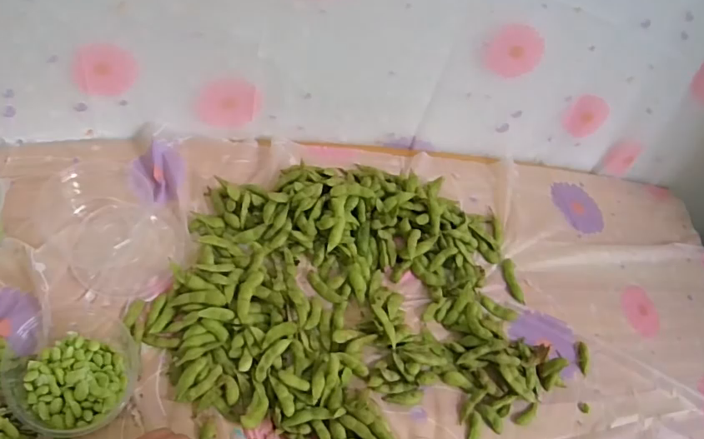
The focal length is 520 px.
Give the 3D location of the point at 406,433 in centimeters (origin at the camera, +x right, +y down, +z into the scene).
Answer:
(5.5, 19.0, 43.7)

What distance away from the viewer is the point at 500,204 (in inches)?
25.69

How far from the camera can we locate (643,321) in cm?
60.4

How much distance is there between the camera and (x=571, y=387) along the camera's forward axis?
0.51 meters

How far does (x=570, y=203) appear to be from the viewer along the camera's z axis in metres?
0.71

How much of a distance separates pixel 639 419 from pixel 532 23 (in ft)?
1.51

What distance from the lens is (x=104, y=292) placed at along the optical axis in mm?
446

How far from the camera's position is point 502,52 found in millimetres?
570

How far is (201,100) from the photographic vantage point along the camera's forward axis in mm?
563

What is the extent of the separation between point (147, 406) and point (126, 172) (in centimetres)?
27.3

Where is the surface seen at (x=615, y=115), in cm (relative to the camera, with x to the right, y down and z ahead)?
(38.8, -15.9, 66.6)

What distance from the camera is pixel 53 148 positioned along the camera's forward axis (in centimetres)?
55.7

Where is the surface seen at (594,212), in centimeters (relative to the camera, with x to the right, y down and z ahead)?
(36.7, -2.3, 71.1)

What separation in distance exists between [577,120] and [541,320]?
296 mm

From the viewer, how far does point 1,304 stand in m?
0.41
